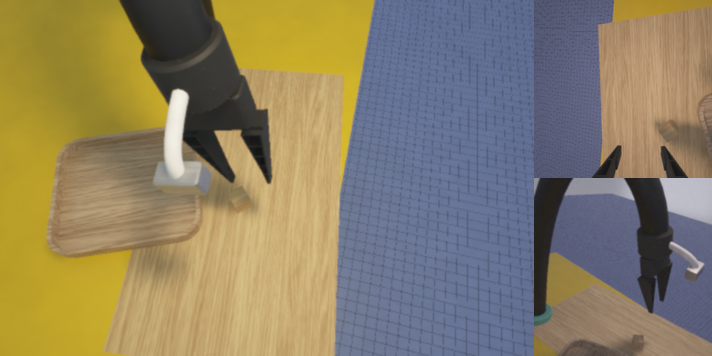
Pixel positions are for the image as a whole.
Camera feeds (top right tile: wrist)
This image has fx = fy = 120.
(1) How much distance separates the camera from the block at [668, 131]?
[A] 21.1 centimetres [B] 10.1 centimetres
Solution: [A] 21.1 centimetres
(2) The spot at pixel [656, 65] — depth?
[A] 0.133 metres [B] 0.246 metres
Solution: [B] 0.246 metres
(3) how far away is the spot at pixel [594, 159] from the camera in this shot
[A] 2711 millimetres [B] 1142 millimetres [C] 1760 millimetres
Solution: [B] 1142 millimetres
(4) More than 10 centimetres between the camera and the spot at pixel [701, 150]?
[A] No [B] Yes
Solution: [B] Yes
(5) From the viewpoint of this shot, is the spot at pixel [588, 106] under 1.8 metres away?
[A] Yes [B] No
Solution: [A] Yes
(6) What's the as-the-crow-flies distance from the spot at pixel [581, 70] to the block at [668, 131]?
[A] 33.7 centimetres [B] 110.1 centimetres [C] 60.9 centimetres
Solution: [B] 110.1 centimetres
